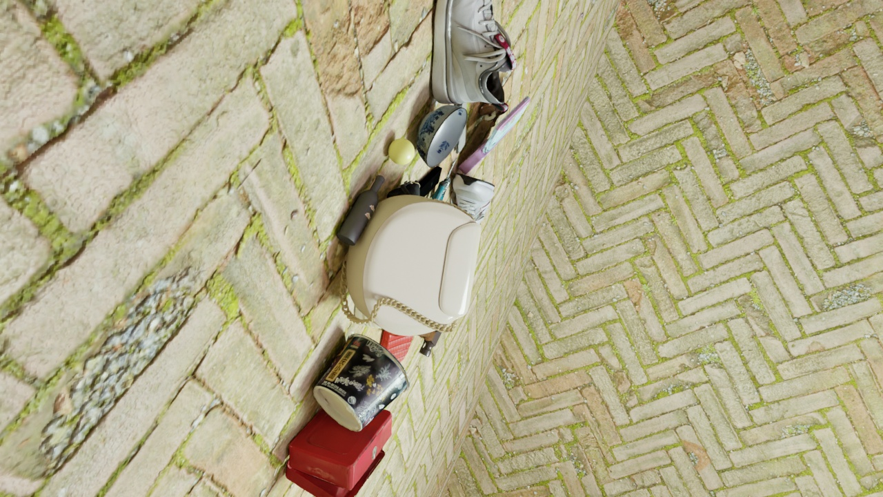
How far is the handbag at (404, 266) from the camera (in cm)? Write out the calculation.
Edge pixels: (412, 195), (412, 336)
Real size ≈ 21.8 cm
Size in pixels = 336 − 195 = 141 px
Focal length ≈ 630 px
Distance = focal length × real size ÷ size in pixels = 630 × 21.8 ÷ 141 = 97.4 cm
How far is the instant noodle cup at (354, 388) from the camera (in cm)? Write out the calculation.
Edge pixels: (388, 351), (326, 413)
Real size ≈ 14.6 cm
Size in pixels = √((388 − 326)² + (413 − 351)²) = 88 px
Distance = focal length × real size ÷ size in pixels = 630 × 14.6 ÷ 88 = 104.5 cm
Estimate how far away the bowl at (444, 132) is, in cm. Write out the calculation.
Edge pixels: (419, 154), (465, 108)
Real size ≈ 10.9 cm
Size in pixels = √((465 − 419)² + (154 − 108)²) = 65 px
Distance = focal length × real size ÷ size in pixels = 630 × 10.9 ÷ 65 = 105.6 cm
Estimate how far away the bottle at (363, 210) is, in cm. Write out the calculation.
Edge pixels: (381, 175), (343, 244)
Real size ≈ 11.5 cm
Size in pixels = √((381 − 343)² + (244 − 175)²) = 79 px
Distance = focal length × real size ÷ size in pixels = 630 × 11.5 ÷ 79 = 91.7 cm
